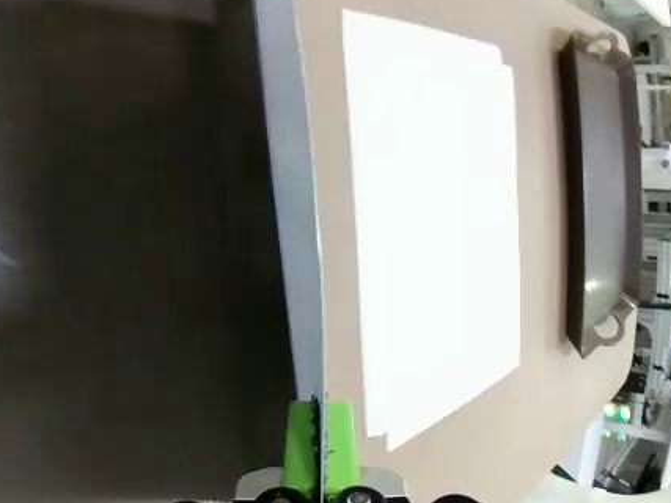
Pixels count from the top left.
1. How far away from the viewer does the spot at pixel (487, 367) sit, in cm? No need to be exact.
Around 53 centimetres
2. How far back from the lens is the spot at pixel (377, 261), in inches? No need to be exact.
Around 15 inches
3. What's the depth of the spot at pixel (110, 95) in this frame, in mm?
Around 243 millimetres
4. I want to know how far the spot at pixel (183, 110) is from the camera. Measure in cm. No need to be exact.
Around 27 centimetres
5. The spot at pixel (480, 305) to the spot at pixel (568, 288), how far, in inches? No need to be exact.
Around 8 inches
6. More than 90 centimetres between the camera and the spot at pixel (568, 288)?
No
